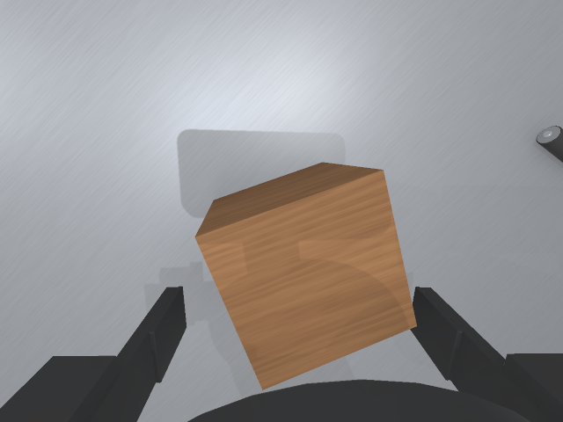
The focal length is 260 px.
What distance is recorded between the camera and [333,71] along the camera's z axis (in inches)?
4.59

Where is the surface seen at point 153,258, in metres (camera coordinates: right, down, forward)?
(-0.060, 0.022, 0.122)

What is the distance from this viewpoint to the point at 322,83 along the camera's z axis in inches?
4.61

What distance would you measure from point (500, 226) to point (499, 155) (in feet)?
0.135

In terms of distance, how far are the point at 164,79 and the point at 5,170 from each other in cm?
7.3

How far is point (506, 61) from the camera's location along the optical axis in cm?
12.9

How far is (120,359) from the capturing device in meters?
0.063

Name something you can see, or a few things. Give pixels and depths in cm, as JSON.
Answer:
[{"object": "cube", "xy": [308, 267], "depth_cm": 7.5}]

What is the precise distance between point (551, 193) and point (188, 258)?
20.5 cm

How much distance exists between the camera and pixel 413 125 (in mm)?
128

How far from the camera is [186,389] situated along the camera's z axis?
5.53 inches

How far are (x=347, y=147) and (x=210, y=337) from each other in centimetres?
11.9

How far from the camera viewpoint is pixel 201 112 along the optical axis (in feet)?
0.366

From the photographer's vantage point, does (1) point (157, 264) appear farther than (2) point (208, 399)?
No

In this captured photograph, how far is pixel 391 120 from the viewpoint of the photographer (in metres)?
0.126

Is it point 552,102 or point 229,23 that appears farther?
point 552,102

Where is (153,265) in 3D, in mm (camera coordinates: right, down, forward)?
(-60, 26, 123)

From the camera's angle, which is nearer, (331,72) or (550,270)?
(331,72)
